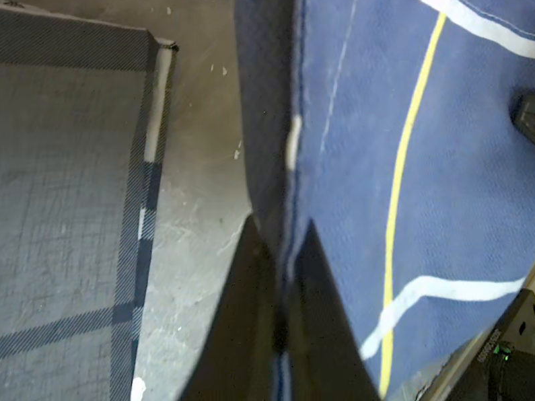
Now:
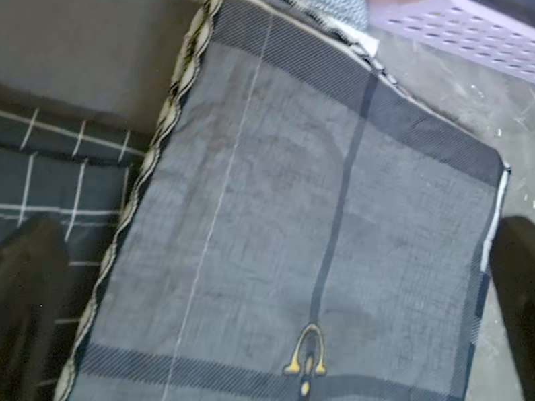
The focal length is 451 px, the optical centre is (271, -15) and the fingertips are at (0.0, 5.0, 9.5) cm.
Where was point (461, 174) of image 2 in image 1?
[92, 71]
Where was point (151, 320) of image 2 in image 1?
out of view
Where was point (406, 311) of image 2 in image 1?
[38, 245]
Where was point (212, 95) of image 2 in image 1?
out of view
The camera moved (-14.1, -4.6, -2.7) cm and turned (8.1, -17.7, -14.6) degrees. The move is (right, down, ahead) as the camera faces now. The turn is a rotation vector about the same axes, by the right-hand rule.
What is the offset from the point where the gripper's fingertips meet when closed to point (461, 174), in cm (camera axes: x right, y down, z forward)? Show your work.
Match in image 1: (92, 71)
Lens distortion: small
Without the rotation = (92, 71) rotated by (-8.1, 17.7, 14.6) degrees = (213, 101)
Parallax in x = 213 − 461 = -248 px
Pixels from centre = 213 − 271 = -58 px
Depth = (focal length × move right − pixels from centre × move ahead) ÷ parallax = (451 × (-14.1) − (-58) × (-2.7)) ÷ (-248) = (-6359.1 − 156.6) ÷ (-248) = -6515.7 ÷ (-248) = 26.3 cm
Right of the camera ≈ 11.1 cm
Down from the camera ≈ 10.3 cm
Offset = (right, down, depth) − fingertips = (11.1, 10.3, 26.3) − (0.0, 5.0, 9.5) = (11.1, 5.3, 16.8) cm
Would the fingertips close on that exact spot? no
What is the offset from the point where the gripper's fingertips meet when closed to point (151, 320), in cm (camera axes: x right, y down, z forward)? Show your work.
Match in image 1: out of view, so can't triangulate
Estimated depth ≈ 16.2 cm
Right of the camera ≈ -4.3 cm
Down from the camera ≈ 11.3 cm
Offset = (right, down, depth) − fingertips = (-4.3, 11.3, 16.2) − (0.0, 5.0, 9.5) = (-4.3, 6.3, 6.7) cm
Would the fingertips close on that exact spot? no
